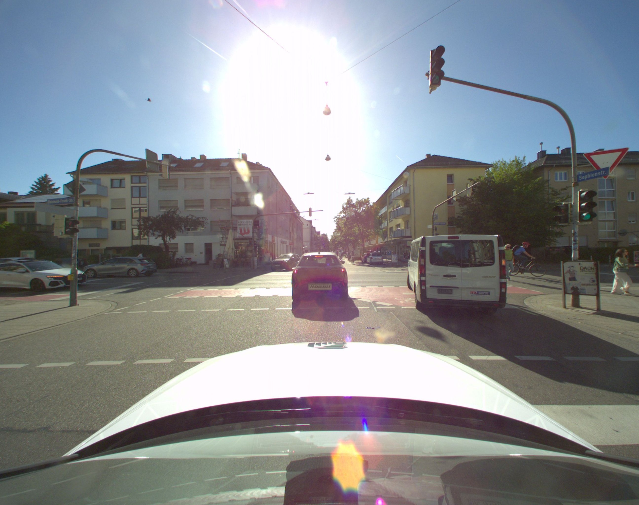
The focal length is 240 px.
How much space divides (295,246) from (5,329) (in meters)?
49.9

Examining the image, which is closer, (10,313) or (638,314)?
(638,314)

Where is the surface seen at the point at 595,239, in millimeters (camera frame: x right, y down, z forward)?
(34155, -1397, 30031)

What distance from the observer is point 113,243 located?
31.6m

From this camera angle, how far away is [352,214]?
38.6m

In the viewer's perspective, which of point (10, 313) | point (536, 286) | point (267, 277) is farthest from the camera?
point (267, 277)

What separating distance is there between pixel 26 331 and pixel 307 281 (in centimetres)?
641

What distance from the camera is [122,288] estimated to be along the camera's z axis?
1174 centimetres

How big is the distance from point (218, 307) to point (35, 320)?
4.36 metres

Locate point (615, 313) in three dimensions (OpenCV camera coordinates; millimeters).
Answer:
(7005, 1473, 5738)

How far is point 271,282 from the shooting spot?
39.7 ft

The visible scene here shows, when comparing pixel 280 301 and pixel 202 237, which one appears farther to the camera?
pixel 202 237

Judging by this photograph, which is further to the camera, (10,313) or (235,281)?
(235,281)

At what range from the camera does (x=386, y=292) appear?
8793 mm

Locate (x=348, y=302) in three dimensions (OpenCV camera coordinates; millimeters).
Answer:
(732, 1530, 7145)

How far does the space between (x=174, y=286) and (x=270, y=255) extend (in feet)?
68.8

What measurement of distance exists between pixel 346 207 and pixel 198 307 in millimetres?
34387

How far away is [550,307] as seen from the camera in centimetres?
642

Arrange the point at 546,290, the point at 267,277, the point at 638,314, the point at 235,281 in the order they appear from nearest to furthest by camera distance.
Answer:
1. the point at 638,314
2. the point at 546,290
3. the point at 235,281
4. the point at 267,277

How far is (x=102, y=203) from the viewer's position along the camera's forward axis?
31616mm

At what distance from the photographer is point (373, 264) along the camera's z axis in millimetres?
29503

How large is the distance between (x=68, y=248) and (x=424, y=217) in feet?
154

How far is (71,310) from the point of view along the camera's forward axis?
720 cm
